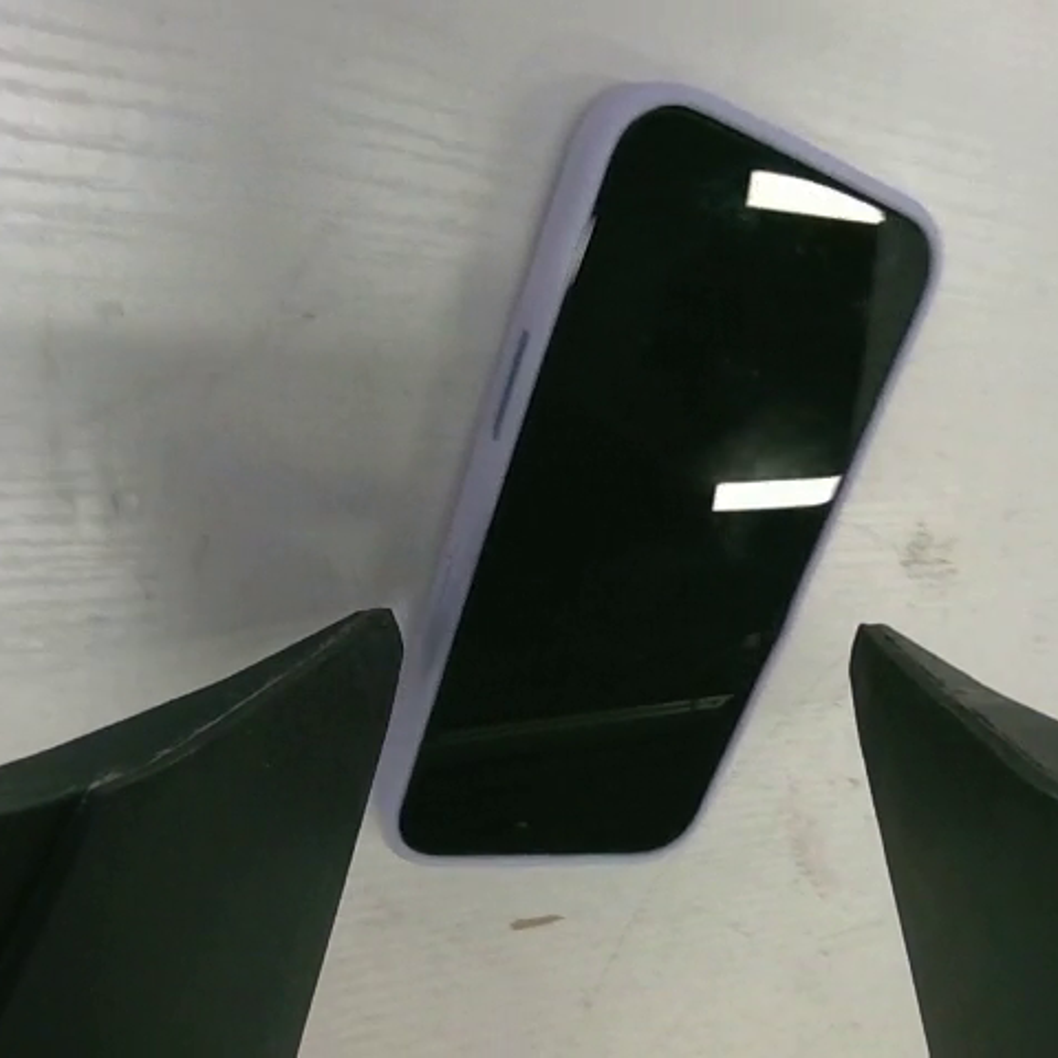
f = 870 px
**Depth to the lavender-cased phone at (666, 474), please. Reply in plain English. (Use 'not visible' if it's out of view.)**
The lavender-cased phone at (666, 474) appears at a camera distance of 6.5 inches.

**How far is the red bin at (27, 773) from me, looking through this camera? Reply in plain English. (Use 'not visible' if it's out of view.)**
not visible

